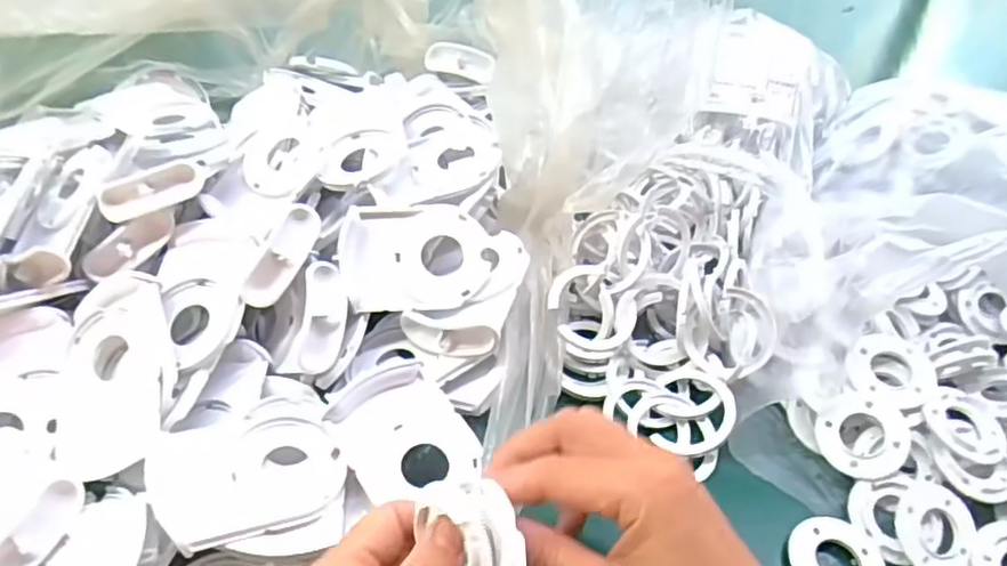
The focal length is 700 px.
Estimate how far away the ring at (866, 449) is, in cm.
37.1
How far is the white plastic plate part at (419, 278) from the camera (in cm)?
39.8
